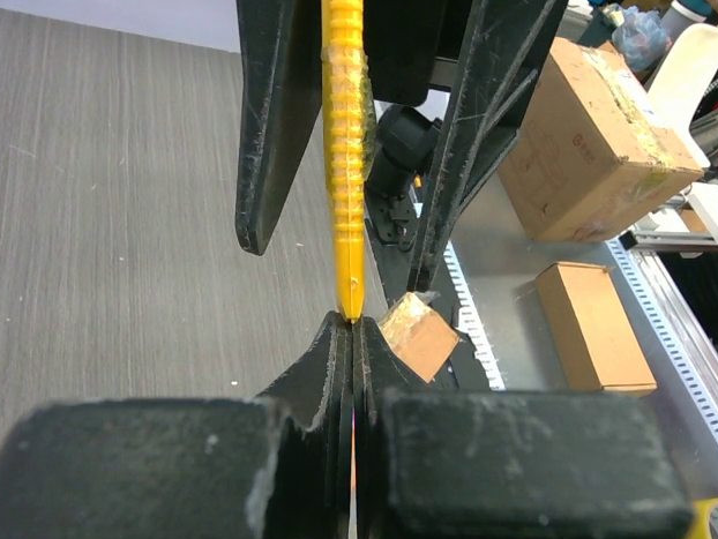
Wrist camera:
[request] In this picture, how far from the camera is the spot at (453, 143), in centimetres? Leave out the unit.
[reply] 10.6
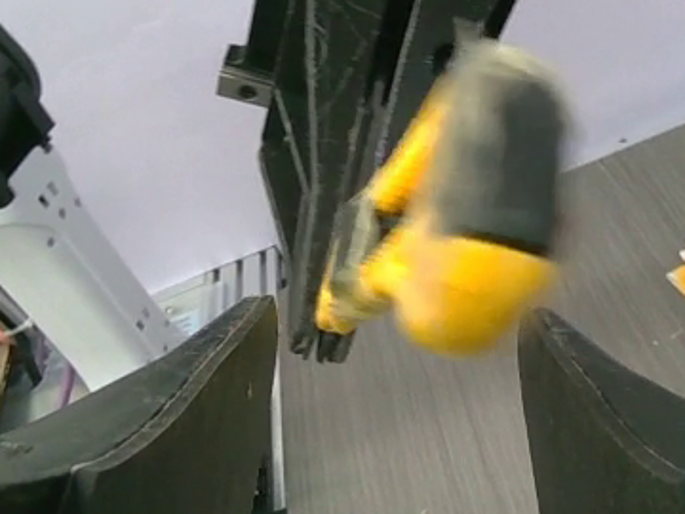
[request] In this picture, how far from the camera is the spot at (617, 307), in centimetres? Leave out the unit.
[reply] 59.8
